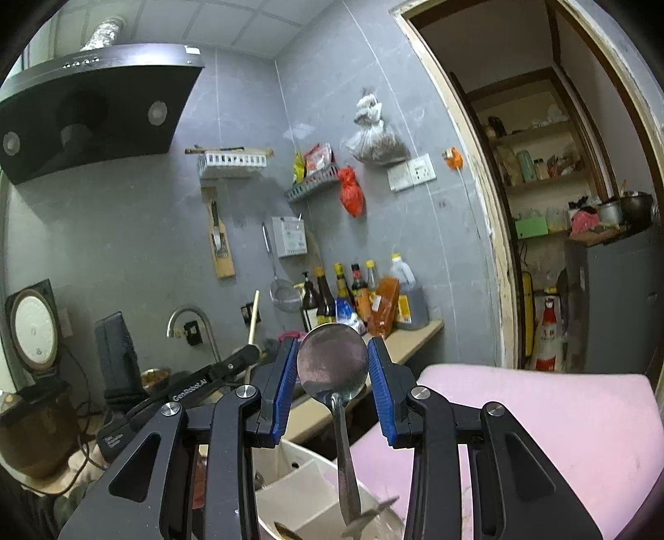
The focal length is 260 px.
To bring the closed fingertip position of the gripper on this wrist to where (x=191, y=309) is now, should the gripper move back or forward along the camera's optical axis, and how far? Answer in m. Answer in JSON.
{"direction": "forward", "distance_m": 0.498}

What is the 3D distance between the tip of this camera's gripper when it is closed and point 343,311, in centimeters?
75.3

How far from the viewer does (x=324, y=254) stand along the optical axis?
1.14m

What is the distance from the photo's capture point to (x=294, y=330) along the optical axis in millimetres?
1018

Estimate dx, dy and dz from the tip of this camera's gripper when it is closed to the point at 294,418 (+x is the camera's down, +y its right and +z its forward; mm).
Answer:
(239, -70, 312)

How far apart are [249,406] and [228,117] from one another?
47.56 inches

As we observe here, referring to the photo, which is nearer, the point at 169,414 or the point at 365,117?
the point at 169,414

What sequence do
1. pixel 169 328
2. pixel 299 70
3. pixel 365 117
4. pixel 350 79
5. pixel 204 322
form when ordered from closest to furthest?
1. pixel 169 328
2. pixel 204 322
3. pixel 365 117
4. pixel 350 79
5. pixel 299 70

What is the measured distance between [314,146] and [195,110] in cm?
56.8

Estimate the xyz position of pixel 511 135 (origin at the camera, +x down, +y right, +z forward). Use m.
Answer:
(-1.036, 1.329, 1.290)

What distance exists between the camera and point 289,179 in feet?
3.62

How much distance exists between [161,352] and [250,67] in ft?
4.73

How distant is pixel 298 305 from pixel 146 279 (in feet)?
1.93

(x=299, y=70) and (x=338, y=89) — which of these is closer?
(x=338, y=89)

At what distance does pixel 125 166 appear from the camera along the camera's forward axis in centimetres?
62.6

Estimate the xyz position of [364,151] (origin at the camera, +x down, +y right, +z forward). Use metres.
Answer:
(-0.415, 0.117, 0.767)

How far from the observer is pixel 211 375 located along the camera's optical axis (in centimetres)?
16.2

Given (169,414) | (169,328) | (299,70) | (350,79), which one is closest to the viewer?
(169,414)

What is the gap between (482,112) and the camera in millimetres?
1441

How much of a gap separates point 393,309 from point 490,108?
1884 mm

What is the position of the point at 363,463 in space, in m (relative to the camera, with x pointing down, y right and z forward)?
(0.256, 0.047, 0.283)

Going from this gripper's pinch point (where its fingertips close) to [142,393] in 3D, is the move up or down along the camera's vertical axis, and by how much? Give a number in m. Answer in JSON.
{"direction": "down", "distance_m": 0.048}

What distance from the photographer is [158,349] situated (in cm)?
67.0

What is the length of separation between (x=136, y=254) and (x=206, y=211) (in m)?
0.30

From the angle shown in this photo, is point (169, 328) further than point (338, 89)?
No

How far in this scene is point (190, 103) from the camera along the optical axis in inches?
30.96

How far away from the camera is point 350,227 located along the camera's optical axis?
1.00m
